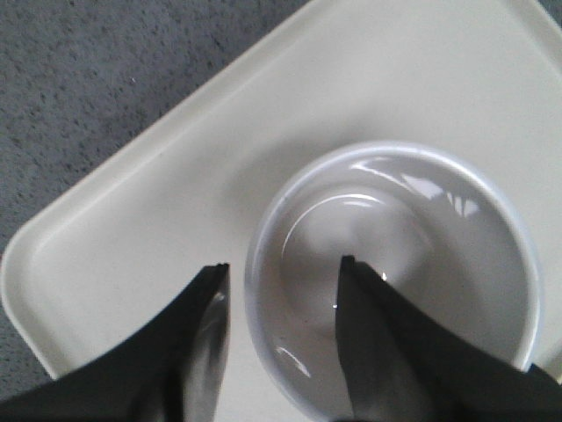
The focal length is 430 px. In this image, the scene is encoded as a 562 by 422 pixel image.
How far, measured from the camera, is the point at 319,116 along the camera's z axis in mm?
229

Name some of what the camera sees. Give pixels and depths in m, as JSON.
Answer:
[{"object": "plate", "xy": [158, 201], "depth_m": 0.226}]

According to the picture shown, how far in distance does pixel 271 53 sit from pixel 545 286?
18.5cm

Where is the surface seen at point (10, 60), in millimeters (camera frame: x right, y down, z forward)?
(-147, -71, 235)

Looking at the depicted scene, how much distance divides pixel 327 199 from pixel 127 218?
0.342ft

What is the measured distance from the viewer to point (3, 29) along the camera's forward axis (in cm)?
23.7

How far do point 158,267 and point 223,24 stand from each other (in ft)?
0.44

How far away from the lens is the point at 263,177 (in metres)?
0.23

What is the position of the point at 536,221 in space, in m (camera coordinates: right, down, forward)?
(0.131, 0.016, 0.224)

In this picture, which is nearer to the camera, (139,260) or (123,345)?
(123,345)

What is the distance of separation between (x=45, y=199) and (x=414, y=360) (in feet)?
0.71

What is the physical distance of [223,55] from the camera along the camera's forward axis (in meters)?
0.23

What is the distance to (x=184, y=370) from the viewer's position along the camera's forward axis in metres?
0.08

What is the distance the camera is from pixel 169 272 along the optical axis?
0.22m

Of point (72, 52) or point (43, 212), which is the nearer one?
point (43, 212)

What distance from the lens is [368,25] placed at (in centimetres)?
23.2

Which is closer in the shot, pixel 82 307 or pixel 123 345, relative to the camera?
pixel 123 345

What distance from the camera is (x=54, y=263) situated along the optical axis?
223 millimetres
